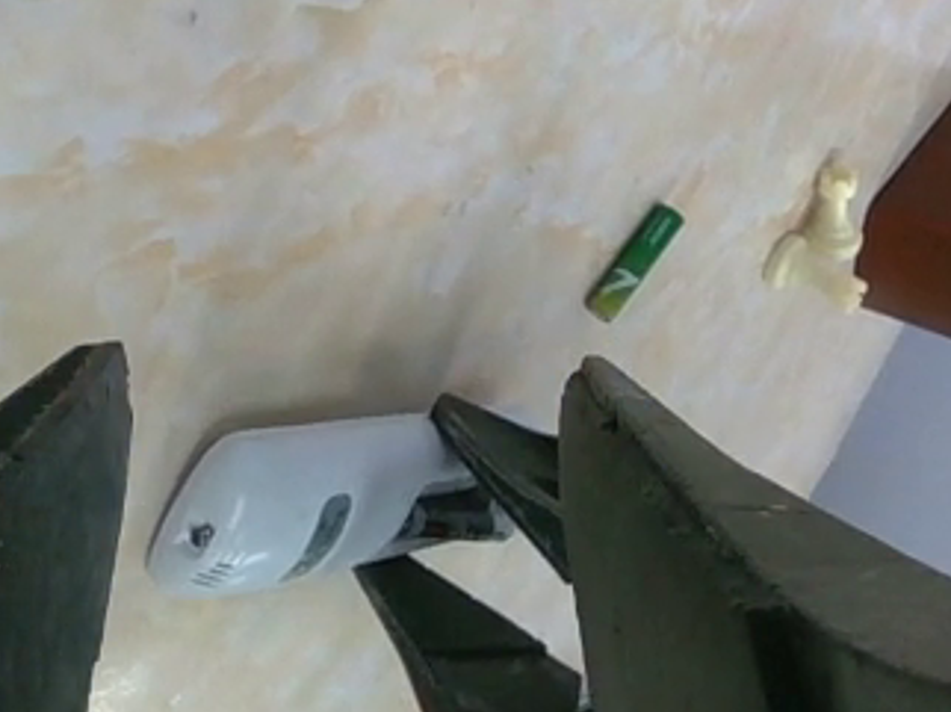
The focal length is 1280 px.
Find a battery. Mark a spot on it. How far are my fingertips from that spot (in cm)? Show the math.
Where the fingertips would meet: at (334, 388), depth ≈ 14.9 cm
Battery: at (665, 223), depth ≈ 42.1 cm
Ahead = object depth − fingertip depth = 42.1 − 14.9 = 27.2 cm
Right of the fingertips ≈ 10.9 cm
Down from the fingertips ≈ -1.9 cm
Total distance = √(ahead² + right² + down²) = √(27.2² + 10.9² + (-1.9)²) = 29.4 cm
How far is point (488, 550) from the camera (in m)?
0.454
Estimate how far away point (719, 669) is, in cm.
8.5
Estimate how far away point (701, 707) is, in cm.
8.9
